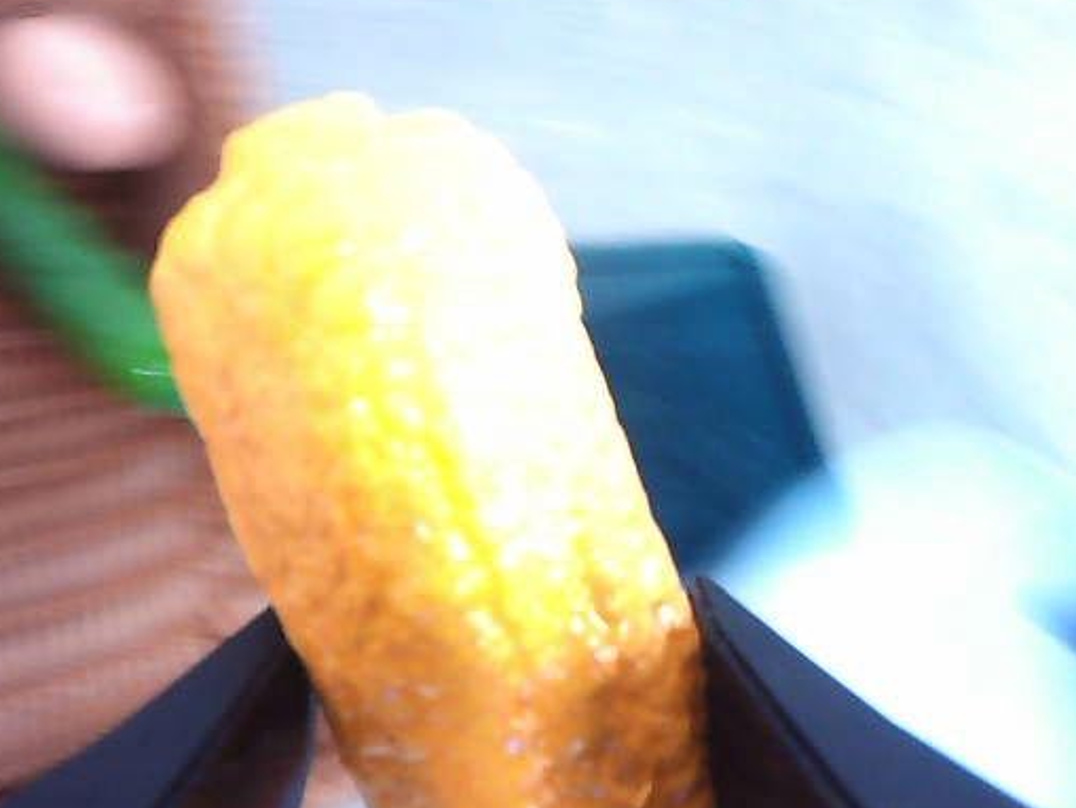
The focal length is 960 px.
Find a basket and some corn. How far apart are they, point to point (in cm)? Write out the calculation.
Basket: at (7, 504), depth ≈ 29.9 cm
Corn: at (432, 504), depth ≈ 8.6 cm
Difference in the image plane ≈ 15.1 cm
Depth difference = 29.9 − 8.6 = 21.3 cm
Straight-line distance = √(difference in the image plane² + depth difference²) = √(15.1² + 21.3²) = 26.1 cm
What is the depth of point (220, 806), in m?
0.087
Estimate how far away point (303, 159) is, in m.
0.093
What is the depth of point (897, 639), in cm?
48.4
